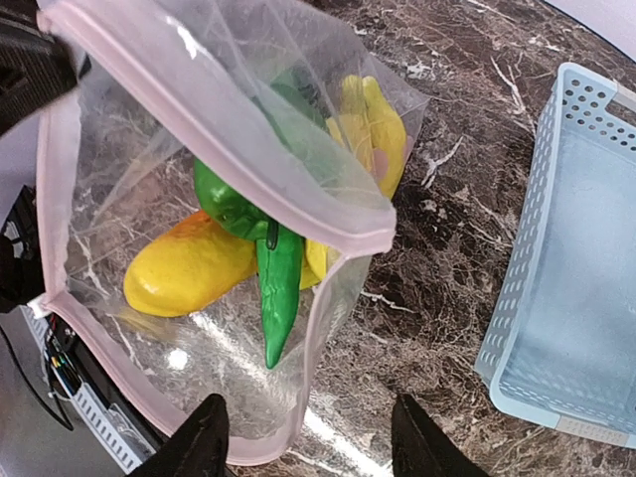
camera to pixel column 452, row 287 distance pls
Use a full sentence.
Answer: The camera is separated from pixel column 452, row 287 by 28.3 centimetres.
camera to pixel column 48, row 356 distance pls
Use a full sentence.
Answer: The camera is separated from pixel column 48, row 356 by 36.4 centimetres.
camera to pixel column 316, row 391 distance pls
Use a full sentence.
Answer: The camera is separated from pixel column 316, row 391 by 28.9 centimetres.
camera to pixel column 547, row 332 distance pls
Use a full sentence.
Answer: The camera is separated from pixel column 547, row 332 by 25.1 centimetres.
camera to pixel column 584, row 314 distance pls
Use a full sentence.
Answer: The camera is separated from pixel column 584, row 314 by 24.4 centimetres.
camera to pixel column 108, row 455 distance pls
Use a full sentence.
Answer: The camera is separated from pixel column 108, row 455 by 31.5 centimetres.
